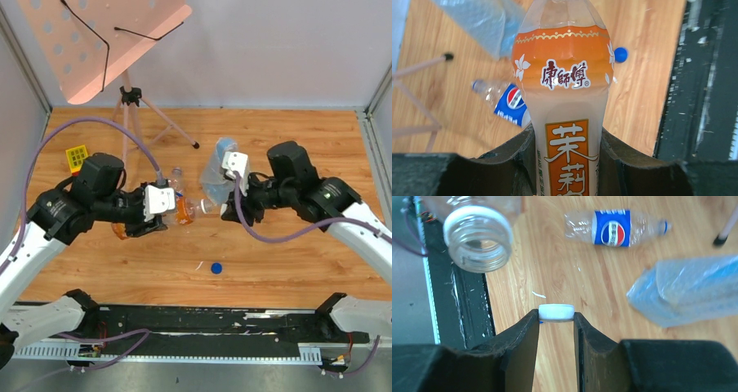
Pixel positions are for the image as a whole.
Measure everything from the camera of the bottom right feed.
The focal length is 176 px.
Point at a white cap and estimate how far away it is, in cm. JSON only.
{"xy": [556, 312], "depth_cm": 13.9}
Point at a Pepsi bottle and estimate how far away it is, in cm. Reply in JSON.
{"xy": [614, 229], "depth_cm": 36.2}
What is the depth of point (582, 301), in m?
0.384
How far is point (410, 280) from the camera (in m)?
0.401
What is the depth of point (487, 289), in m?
0.398
